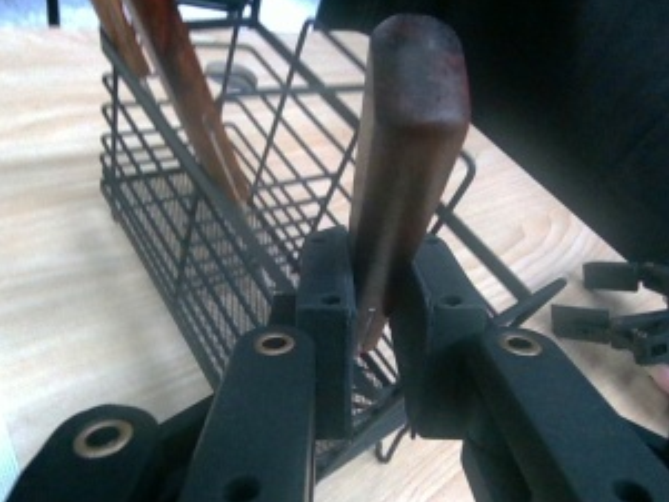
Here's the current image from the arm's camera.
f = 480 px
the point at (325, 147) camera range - 0.422 m
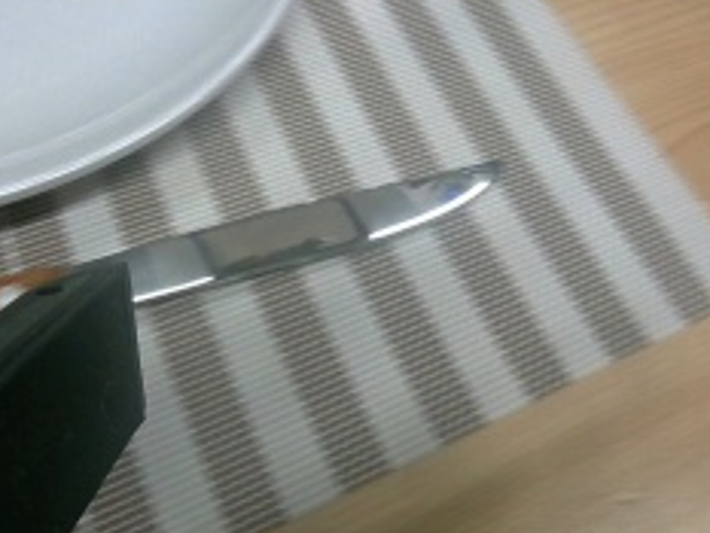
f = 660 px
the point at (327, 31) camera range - 0.190 m
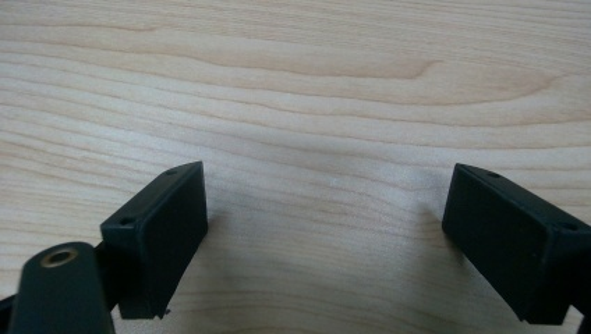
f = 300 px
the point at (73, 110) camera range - 0.126 m
